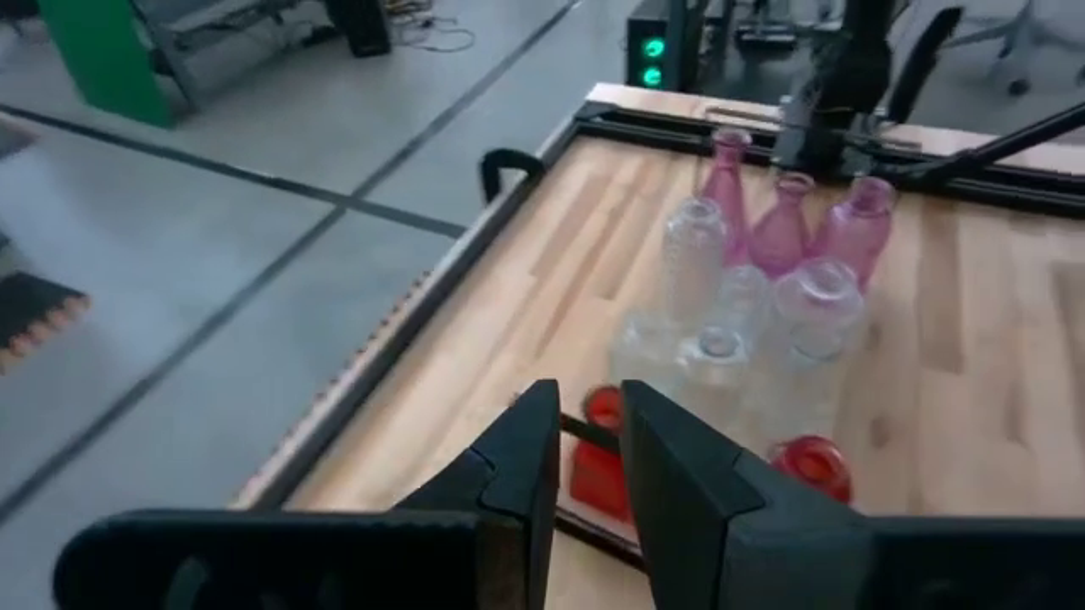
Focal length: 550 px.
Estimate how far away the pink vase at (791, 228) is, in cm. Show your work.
Actual size ~ 4.7 cm
Opposite edges: (766, 215), (809, 238)
Size in pixels = sqrt((809 - 766)**2 + (238 - 215)**2) = 49 px
Distance = focal length * actual size / size in pixels = 550 * 4.7 / 49 = 52.8 cm
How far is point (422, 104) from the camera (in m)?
2.908
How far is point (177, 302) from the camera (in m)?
2.002
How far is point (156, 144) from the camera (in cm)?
285.2
